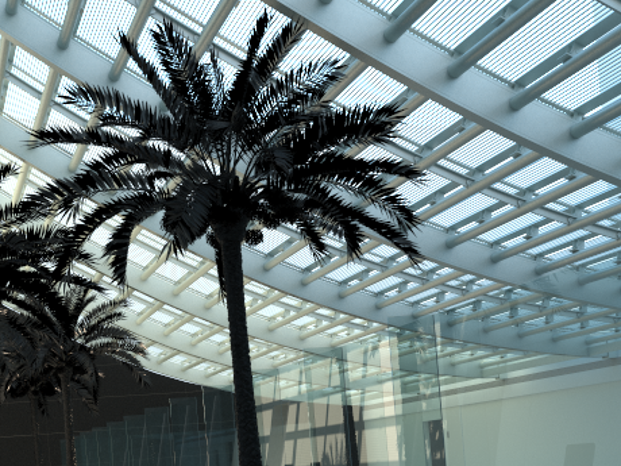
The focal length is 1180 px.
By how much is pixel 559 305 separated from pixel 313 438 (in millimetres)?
5438

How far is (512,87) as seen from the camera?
1642cm

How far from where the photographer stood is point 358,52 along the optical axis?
15.7 metres

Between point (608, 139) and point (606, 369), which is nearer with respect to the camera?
point (606, 369)

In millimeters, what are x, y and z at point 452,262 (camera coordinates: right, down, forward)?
(2663, 565, 22209)

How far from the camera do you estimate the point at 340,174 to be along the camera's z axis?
15.6 meters

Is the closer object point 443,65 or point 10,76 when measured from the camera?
point 443,65

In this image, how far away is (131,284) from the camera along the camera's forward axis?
32.6m

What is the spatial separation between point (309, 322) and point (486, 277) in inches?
446

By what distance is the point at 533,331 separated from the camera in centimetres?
1011

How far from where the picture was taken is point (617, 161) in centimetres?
1652

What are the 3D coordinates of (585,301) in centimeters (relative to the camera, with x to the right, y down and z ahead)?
(218, 54, 934)

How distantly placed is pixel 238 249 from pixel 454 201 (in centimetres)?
584

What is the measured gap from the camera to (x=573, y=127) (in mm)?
16296

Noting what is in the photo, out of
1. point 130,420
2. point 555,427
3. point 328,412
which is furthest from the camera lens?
point 130,420

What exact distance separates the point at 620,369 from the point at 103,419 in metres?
37.2

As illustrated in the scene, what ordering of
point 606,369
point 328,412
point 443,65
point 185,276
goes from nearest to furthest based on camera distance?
1. point 606,369
2. point 328,412
3. point 443,65
4. point 185,276

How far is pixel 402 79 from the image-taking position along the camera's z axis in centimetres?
1585

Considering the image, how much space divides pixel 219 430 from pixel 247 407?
5.25m

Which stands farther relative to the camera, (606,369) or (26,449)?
(26,449)

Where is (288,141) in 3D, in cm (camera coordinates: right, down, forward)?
(-27, -111, 1523)

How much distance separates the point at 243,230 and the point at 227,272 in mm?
571

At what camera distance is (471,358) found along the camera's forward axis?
1125 cm
